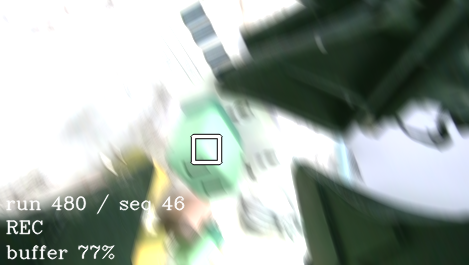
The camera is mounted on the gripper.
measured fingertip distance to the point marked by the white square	38 mm
